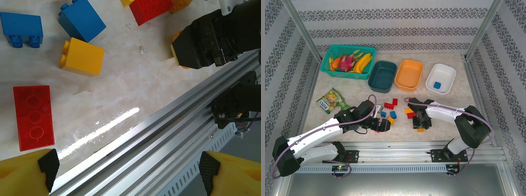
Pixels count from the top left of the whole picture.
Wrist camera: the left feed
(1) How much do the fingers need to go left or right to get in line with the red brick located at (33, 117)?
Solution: 97 mm to the left.
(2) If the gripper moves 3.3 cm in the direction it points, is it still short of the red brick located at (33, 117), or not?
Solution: Yep.
